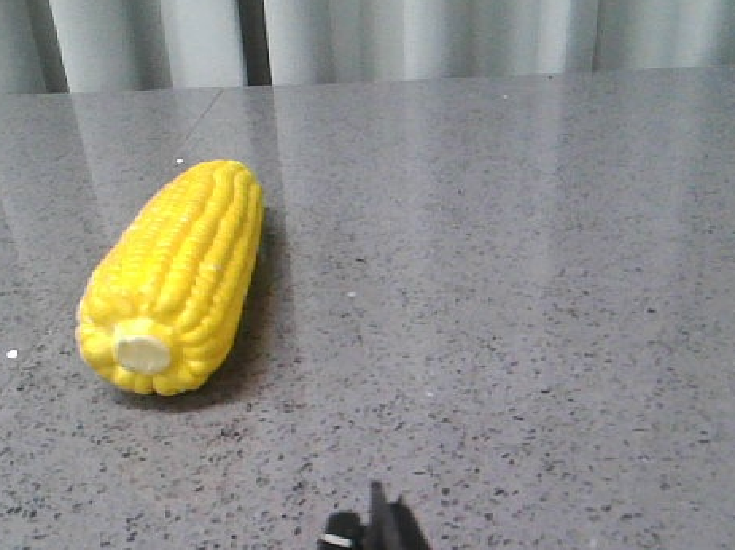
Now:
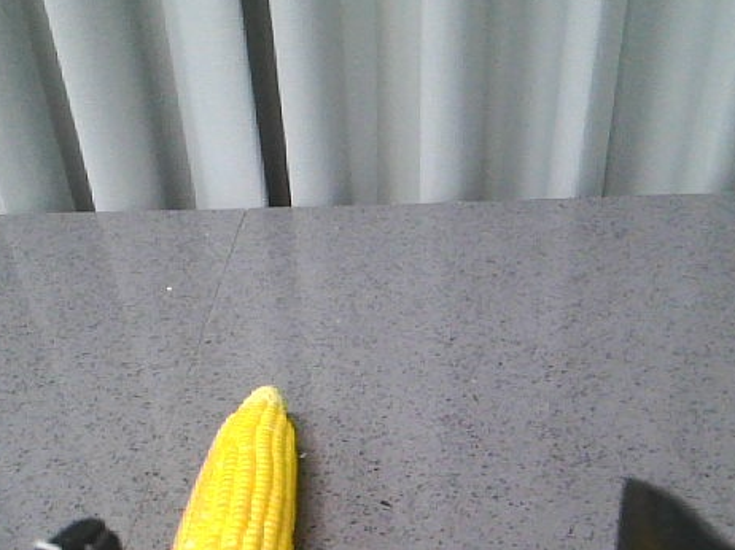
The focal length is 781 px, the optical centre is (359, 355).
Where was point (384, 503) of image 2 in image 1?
[359, 260]
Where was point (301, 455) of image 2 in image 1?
[270, 232]
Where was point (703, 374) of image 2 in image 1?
[703, 171]
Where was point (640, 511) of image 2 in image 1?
on the gripper
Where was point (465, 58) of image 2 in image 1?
out of view
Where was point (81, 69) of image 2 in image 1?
out of view
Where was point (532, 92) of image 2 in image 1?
out of view
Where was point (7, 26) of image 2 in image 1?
out of view
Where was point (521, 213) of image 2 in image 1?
[508, 83]
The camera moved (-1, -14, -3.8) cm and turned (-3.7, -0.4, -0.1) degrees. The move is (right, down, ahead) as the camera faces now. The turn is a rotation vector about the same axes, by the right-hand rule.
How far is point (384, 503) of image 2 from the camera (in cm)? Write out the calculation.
Match in image 1: (359, 260)
Lens distortion: small
With the camera's turn undone = (359, 260) rotated by (3.7, 0.4, 0.1) degrees = (365, 208)
Parallax in y = 208 − 503 = -295 px
Pixels from centre = 208 − 355 = -147 px
Depth = (focal length × move down − pixels from centre × move ahead) / parallax = (781 × (-14) − (-147) × (-3.8)) / (-295) = (-10934 − 558.6) / (-295) = -11492.6 / (-295) = 39.0 cm
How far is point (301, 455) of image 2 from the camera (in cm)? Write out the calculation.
Match in image 1: (270, 232)
Lens distortion: small
With the camera's turn undone = (270, 232) rotated by (3.7, 0.4, 0.1) degrees = (275, 180)
Parallax in y = 180 − 455 = -275 px
Pixels from centre = 180 − 355 = -175 px
Depth = (focal length × move down − pixels from centre × move ahead) / parallax = (781 × (-14) − (-175) × (-3.8)) / (-275) = (-10934 − 665) / (-275) = -11599 / (-275) = 42.2 cm
